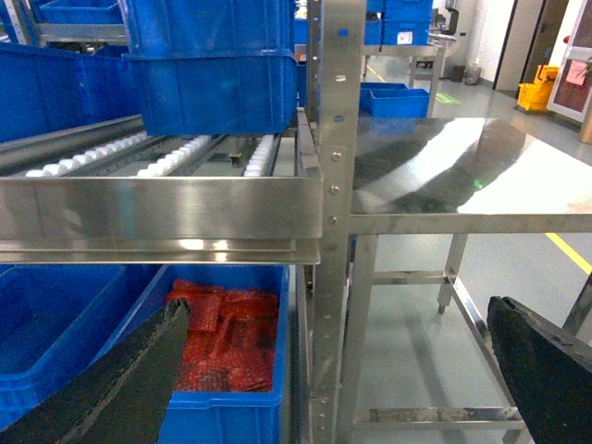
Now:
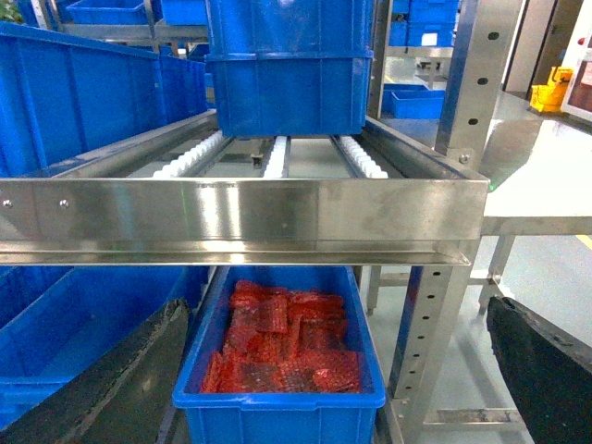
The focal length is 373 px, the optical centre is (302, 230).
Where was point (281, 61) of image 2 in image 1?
[197, 60]
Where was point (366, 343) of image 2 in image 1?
[279, 343]
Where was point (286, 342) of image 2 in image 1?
[213, 341]
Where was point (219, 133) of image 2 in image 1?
[143, 133]
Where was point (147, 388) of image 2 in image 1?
on the gripper
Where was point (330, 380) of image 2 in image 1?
[242, 379]
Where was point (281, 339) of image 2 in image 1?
[210, 337]
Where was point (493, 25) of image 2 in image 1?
[341, 22]
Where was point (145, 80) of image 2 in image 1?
[61, 80]
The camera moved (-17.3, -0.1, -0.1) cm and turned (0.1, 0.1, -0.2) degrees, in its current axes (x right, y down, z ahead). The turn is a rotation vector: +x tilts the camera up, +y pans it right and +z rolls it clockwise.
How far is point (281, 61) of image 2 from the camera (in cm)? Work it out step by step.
Same point in image 1: (197, 60)
Lens distortion: small
Corrected for the turn = (197, 60) rotated by (-0.1, -0.1, 0.2) degrees = (197, 60)
Shift in x = 197 − 281 = -84 px
Pixels from centre = 197 − 302 = -105 px
Depth = (focal length × move right − pixels from centre × move ahead) ÷ shift = (373 × (-17.3) − (-105) × (-0.1)) ÷ (-84) = (-6452.9 − 10.5) ÷ (-84) = -6463.4 ÷ (-84) = 76.9 cm
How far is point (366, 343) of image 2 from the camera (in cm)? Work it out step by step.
Same point in image 1: (279, 343)
Lens distortion: small
Corrected for the turn = (279, 343) rotated by (-0.1, -0.1, 0.2) degrees = (278, 344)
Shift in x = 278 − 366 = -88 px
Pixels from centre = 278 − 302 = -24 px
Depth = (focal length × move right − pixels from centre × move ahead) ÷ shift = (373 × (-17.3) − (-24) × (-0.1)) ÷ (-88) = (-6452.9 − 2.4) ÷ (-88) = -6455.3 ÷ (-88) = 73.4 cm
